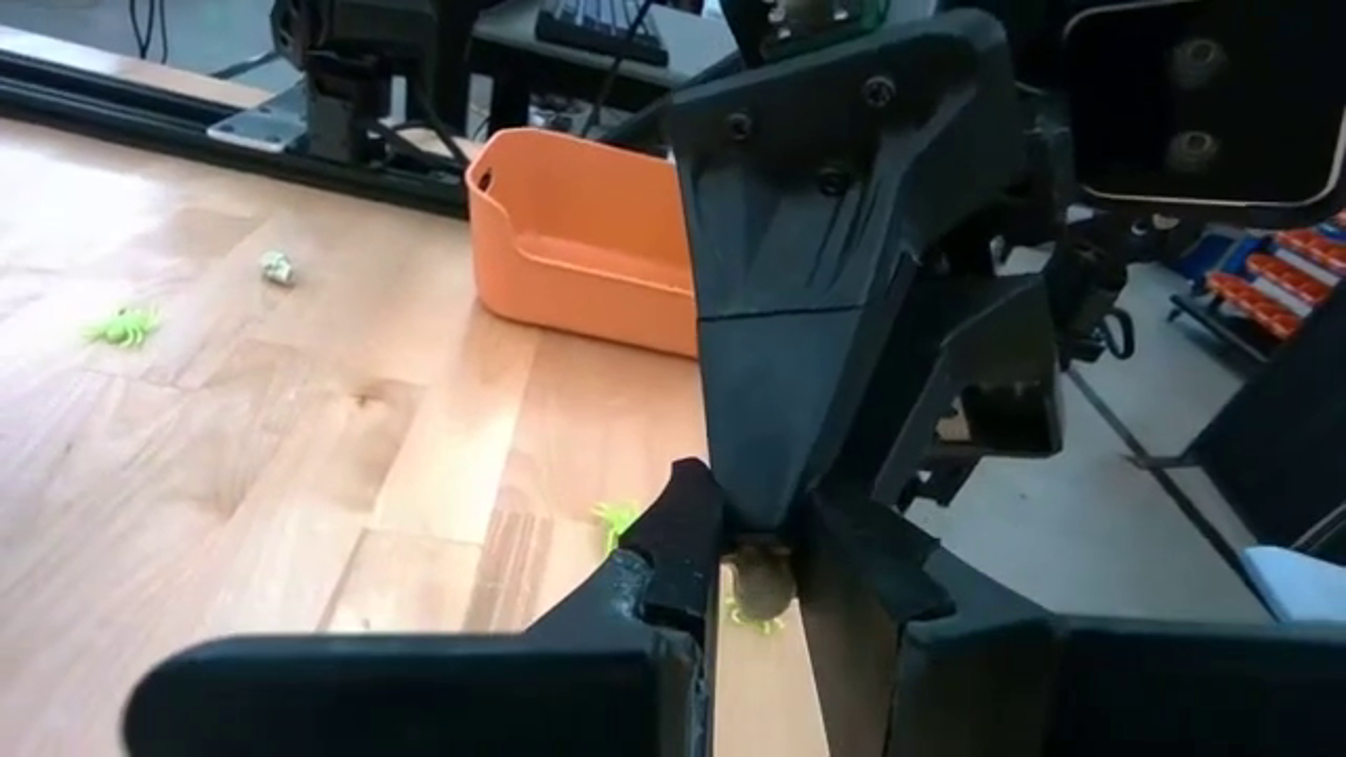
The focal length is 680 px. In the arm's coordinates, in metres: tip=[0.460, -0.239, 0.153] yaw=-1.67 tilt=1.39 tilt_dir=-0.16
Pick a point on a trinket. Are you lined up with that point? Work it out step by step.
Trinket: at (760, 573)
Where the gripper would land if it went straight down: (741, 503)
Offset right in the picture ~ 0.002 m
Offset up in the picture ~ -0.014 m
Picture right, in the arm's axes = (cos(yaw), sin(yaw)) = (cos(-1.67), sin(-1.67)) = (-0.099, -0.995)
Picture up, in the arm's axes = (-sin(yaw), cos(yaw)) = (0.995, -0.099)
Move = offset right * picture right + offset up * picture up = 0.002 * (-0.099, -0.995) + (-0.014) * (0.995, -0.099) = (-0.014, -0.001) m
Goal = tip + move = (0.460, -0.239) + (-0.014, -0.001) = (0.446, -0.240) m
Distance to move = sqrt((-0.014)**2 + (-0.001)**2) = 0.014 m
Lined up (within 0.02 m)? 0.014 < 0.02, so yes
